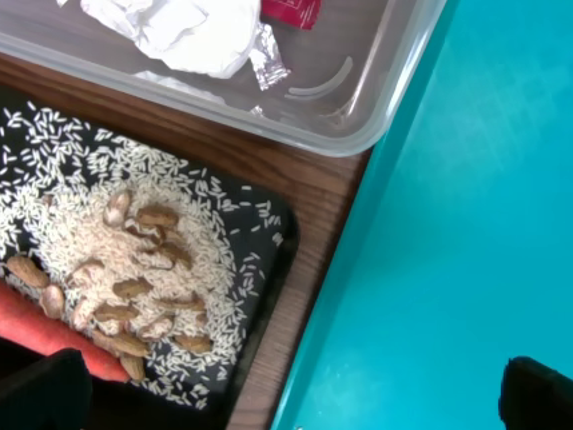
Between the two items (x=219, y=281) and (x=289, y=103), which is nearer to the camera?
(x=289, y=103)

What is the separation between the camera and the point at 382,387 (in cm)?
28.7

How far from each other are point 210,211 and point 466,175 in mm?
156

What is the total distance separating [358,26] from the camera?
9.41 inches

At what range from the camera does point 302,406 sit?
29.7 centimetres

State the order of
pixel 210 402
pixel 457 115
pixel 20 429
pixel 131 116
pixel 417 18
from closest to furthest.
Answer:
pixel 20 429 < pixel 417 18 < pixel 457 115 < pixel 131 116 < pixel 210 402

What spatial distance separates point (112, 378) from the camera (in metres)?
0.295

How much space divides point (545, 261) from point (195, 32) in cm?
23.6

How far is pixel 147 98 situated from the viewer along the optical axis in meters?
0.248

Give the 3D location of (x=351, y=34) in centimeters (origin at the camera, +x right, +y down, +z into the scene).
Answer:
(3.6, -10.0, 24.0)

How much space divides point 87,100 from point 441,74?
0.694 feet

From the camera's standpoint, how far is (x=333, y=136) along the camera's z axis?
0.247 meters

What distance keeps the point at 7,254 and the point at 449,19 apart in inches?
12.33

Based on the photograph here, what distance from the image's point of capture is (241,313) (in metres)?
0.285

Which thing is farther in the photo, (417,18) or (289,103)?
(289,103)

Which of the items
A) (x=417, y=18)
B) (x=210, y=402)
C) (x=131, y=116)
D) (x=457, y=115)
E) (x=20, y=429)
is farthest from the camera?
(x=210, y=402)

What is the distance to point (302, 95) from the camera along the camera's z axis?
0.250 m

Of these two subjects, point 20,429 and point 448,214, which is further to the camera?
point 448,214

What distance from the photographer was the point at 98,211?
27.7 cm

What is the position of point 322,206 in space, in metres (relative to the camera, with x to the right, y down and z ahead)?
(0.022, -0.005, 0.267)

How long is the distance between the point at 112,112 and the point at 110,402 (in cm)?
19.5

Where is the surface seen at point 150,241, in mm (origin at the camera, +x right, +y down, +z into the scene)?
(-85, 16, 272)

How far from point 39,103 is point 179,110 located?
0.089m
